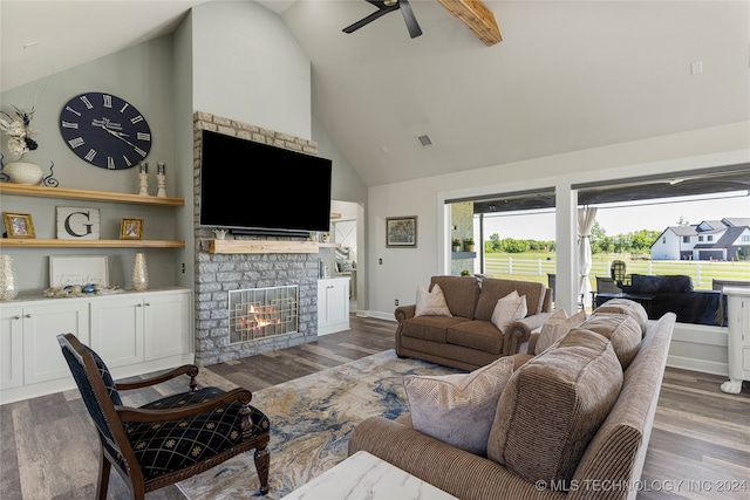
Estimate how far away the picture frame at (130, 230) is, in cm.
428.5
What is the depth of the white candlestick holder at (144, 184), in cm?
428.1
